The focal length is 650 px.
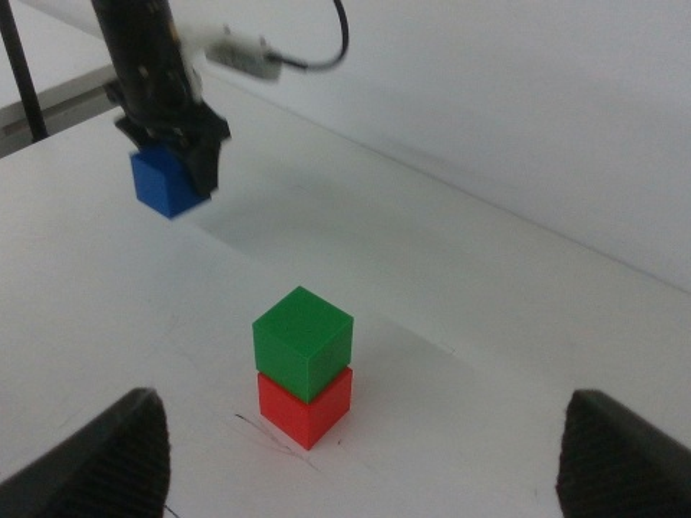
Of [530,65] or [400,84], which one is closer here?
[530,65]

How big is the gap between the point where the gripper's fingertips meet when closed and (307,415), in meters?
0.36

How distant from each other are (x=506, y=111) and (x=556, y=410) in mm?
293

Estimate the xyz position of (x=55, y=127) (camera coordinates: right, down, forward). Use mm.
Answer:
(-399, -181, 894)

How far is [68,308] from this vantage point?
1.928 feet

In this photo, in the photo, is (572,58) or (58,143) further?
(58,143)

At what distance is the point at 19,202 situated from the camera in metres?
0.69

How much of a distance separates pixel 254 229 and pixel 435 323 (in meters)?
0.21

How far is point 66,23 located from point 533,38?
29.59 inches

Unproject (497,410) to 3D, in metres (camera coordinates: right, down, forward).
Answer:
(0.123, 0.123, 0.530)

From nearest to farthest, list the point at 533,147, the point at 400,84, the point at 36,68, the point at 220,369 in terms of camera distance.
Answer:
the point at 220,369
the point at 533,147
the point at 400,84
the point at 36,68

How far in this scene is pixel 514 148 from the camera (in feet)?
2.19

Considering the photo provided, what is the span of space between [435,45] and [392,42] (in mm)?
53

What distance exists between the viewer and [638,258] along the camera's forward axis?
2.122 ft

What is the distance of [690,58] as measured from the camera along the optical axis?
523 millimetres

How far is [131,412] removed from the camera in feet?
0.33

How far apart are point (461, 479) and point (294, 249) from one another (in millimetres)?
279

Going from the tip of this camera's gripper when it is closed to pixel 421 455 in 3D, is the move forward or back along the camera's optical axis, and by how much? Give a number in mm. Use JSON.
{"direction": "forward", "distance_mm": 377}

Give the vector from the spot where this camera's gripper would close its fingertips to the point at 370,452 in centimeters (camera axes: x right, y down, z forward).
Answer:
(1.4, 11.6, 37.7)

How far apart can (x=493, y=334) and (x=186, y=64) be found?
349mm

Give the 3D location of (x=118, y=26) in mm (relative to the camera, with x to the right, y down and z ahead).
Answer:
(-166, -170, 476)

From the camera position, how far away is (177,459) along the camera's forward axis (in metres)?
0.48

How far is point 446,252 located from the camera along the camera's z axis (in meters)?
0.66

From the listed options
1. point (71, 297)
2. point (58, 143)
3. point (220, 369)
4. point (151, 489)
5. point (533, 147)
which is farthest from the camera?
point (58, 143)

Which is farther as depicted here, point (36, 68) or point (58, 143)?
point (36, 68)

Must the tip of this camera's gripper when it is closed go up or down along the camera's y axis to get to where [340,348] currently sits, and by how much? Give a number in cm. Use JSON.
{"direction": "down", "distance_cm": 3.2}

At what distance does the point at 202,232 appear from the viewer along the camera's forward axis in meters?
0.67
